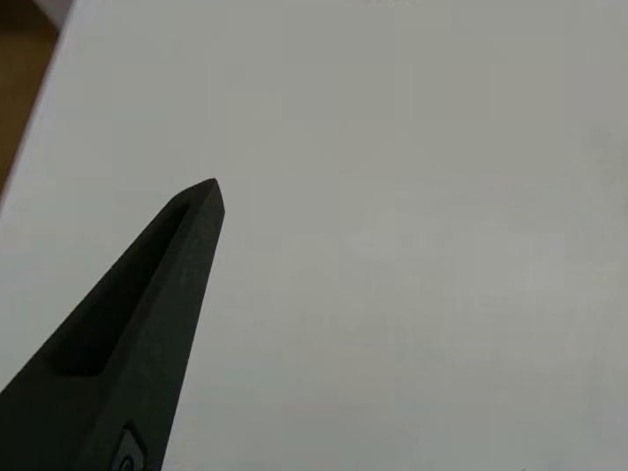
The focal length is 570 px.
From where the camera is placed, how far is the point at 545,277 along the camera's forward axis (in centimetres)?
37.3

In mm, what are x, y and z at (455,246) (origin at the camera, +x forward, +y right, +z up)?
(379, 96, -7)

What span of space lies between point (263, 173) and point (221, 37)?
0.346 feet

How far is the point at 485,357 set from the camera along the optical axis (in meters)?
0.363

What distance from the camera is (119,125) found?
400 millimetres

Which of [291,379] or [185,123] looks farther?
[185,123]

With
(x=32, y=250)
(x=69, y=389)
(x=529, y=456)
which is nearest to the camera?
(x=69, y=389)

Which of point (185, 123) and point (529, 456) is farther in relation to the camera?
point (185, 123)

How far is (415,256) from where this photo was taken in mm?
378

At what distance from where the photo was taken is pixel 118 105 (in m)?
0.403

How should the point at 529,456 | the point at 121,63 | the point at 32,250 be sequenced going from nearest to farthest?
the point at 529,456 < the point at 32,250 < the point at 121,63

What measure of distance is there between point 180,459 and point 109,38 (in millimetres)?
282

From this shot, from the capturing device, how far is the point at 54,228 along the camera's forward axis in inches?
15.24

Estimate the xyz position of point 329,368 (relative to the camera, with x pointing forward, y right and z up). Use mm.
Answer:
(365, 11, -83)

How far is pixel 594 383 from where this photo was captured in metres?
0.358

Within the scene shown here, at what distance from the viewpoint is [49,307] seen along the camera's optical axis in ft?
1.237

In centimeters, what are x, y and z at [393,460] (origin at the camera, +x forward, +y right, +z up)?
(35.3, 5.0, -14.0)

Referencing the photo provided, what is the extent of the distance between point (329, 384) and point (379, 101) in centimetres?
19.6

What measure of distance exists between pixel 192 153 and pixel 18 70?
995mm

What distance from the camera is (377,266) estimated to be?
377 millimetres

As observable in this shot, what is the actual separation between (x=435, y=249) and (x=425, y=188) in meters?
0.043

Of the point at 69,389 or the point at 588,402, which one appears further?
the point at 588,402

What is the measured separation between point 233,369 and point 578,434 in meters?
0.225
